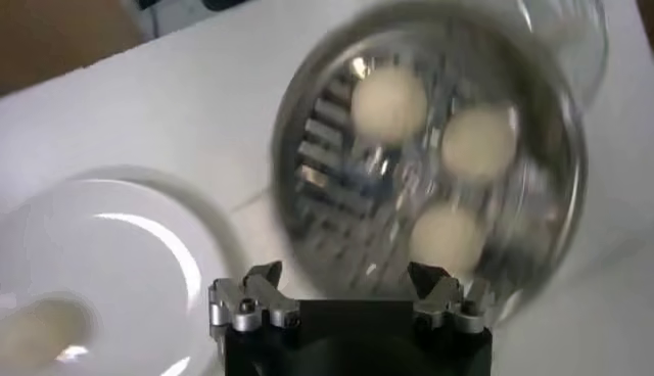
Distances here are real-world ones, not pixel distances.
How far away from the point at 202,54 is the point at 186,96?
2.43 inches

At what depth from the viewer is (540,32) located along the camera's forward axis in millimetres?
544

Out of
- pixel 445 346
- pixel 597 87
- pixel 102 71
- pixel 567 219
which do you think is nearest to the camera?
pixel 445 346

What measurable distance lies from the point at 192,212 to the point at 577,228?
0.630 meters

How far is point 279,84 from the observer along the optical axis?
1.559 feet

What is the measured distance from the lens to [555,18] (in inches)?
21.53

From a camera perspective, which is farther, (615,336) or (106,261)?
(615,336)

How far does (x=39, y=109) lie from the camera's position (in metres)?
0.426

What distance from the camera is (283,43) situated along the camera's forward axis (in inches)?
18.66

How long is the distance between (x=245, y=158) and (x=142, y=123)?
14.3cm

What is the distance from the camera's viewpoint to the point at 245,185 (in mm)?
474

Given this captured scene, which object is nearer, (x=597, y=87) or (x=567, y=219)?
(x=567, y=219)

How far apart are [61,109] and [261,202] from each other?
282 millimetres

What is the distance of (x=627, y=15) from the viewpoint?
57.2cm

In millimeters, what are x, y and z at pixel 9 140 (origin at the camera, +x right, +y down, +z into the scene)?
(-408, -62, 422)

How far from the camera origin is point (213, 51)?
45.8 cm

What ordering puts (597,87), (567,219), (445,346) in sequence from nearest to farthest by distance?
(445,346)
(567,219)
(597,87)

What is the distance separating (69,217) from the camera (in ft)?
1.424

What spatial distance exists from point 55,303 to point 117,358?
0.107 meters

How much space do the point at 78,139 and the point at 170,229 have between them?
16.5 cm

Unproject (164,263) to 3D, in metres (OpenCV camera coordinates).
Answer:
(-0.229, 0.101, 0.458)

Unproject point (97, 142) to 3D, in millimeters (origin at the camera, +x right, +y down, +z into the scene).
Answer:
(-308, -62, 439)
